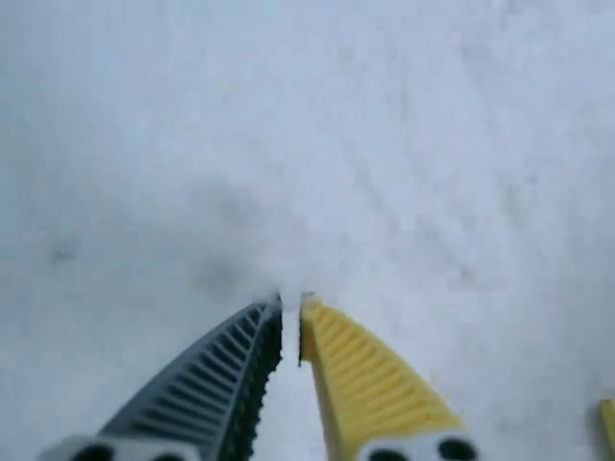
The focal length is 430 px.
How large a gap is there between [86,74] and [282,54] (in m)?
0.066

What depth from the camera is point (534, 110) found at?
0.145 metres

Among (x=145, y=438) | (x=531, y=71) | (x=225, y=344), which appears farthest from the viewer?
(x=531, y=71)

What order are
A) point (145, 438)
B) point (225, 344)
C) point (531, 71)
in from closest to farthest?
point (145, 438) < point (225, 344) < point (531, 71)

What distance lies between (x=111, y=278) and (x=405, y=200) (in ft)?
0.345

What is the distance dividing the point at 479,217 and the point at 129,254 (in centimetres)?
12.1

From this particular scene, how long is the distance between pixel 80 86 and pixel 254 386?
115 mm

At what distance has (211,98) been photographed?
0.145 meters

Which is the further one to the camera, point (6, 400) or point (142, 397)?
point (6, 400)

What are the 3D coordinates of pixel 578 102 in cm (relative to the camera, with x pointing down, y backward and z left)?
(-4.3, -14.5, -9.0)

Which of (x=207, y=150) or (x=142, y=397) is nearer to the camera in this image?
(x=142, y=397)

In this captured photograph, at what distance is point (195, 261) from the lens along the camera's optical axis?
0.496 feet

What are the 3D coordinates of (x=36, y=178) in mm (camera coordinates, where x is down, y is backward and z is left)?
(-19, -149, 93)

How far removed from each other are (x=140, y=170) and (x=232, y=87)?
42 mm

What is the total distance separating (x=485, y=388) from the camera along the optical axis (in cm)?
15.5

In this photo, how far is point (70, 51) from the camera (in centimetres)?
14.4

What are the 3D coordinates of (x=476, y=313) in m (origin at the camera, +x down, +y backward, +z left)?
(0.028, -0.153, -0.059)

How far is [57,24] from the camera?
0.143 metres

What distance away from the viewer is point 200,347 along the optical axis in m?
0.102

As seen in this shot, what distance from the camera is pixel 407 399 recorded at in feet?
0.293

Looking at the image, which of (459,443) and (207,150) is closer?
(459,443)

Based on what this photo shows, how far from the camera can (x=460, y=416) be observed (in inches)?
6.14

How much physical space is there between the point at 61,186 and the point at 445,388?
0.151 meters
